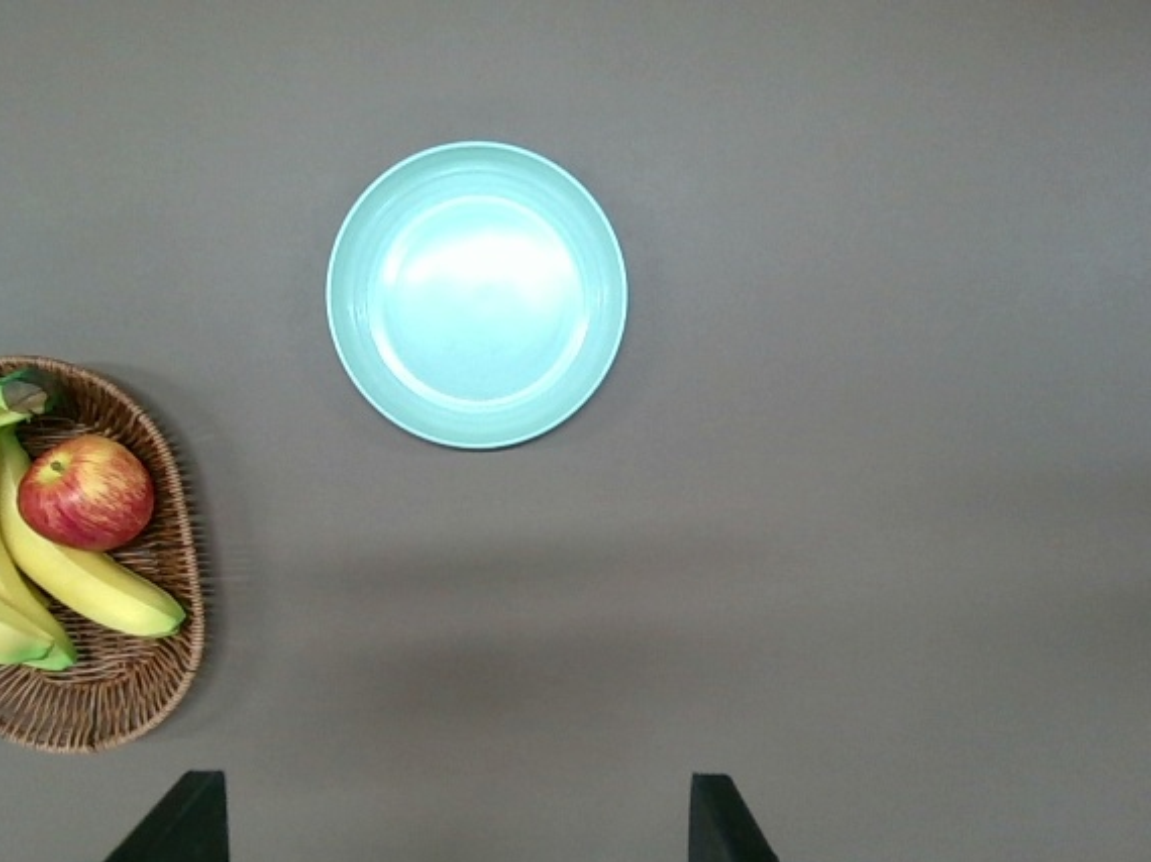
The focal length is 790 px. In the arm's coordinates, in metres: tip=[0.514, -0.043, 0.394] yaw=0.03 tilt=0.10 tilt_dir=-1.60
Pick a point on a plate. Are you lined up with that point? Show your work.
Plate: at (475, 283)
Spot straight below the gripper: (499, 477)
Gap right in the picture ~ -0.013 m
Gap up in the picture ~ 0.134 m
Picture right, in the arm's axes = (cos(yaw), sin(yaw)) = (cos(0.03), sin(0.03)) = (1.000, 0.030)
Picture up, in the arm's axes = (-sin(yaw), cos(yaw)) = (-0.030, 1.000)
Move = gap right * picture right + gap up * picture up = -0.013 * (1.000, 0.030) + 0.134 * (-0.030, 1.000) = (-0.017, 0.134) m
Target = tip + move = (0.514, -0.043) + (-0.017, 0.134) = (0.497, 0.091) m
Distance to move = sqrt((-0.017)**2 + 0.134**2) = 0.135 m
Lined up (within 0.02 m)? 0.135 >= 0.02, so no
